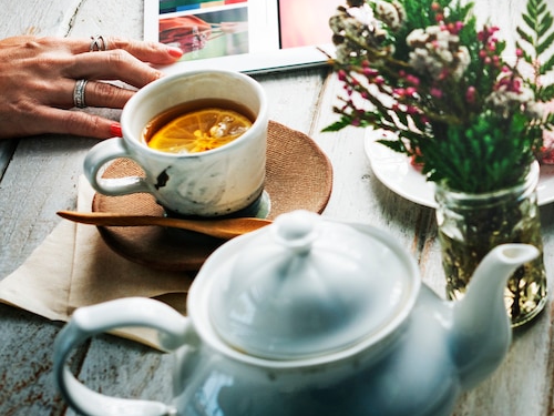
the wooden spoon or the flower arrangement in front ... the flower arrangement
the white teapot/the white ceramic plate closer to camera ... the white teapot
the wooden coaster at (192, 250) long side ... 151 mm
